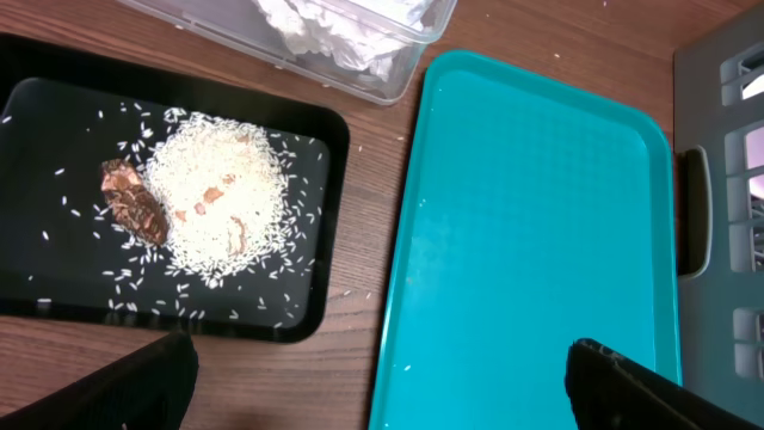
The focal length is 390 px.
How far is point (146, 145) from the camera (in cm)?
30.9
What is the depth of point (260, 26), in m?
0.35
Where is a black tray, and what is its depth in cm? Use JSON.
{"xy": [49, 131], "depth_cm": 29.3}
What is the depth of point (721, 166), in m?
0.42
